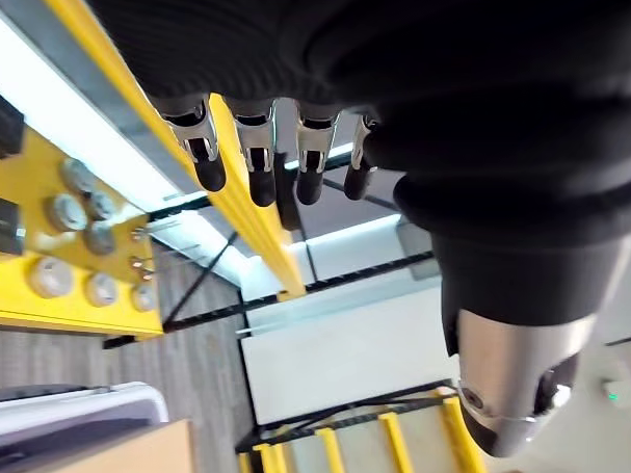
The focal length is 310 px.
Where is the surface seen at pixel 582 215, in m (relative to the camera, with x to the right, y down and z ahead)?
(0.057, -0.004, 0.065)

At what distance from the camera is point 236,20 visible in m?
0.061

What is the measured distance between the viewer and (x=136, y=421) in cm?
39.5

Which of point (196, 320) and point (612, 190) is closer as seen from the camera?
point (612, 190)

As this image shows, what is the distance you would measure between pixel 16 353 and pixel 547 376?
1.114m

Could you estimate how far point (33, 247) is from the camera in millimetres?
685

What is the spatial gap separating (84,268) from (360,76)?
37.36 inches

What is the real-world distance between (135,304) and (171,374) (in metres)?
0.623

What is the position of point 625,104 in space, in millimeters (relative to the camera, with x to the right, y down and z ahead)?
(53, -22, 51)

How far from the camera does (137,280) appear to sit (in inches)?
38.04

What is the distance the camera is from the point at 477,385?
12.7 cm

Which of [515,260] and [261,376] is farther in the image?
[261,376]

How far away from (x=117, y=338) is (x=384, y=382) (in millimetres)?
1766

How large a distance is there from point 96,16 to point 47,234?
0.873 meters

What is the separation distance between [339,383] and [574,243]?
2414 millimetres

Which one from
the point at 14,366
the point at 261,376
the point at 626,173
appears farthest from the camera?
the point at 261,376

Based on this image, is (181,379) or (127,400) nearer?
(127,400)

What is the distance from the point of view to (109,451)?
0.274 m

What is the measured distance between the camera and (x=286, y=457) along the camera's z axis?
74.98 inches

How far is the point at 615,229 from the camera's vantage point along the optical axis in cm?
6.5

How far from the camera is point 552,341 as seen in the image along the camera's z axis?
0.095 m

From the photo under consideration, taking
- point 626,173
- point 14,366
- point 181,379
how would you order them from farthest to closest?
point 181,379 > point 14,366 > point 626,173

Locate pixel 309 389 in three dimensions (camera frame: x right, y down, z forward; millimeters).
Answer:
(-46, 1103, 2248)
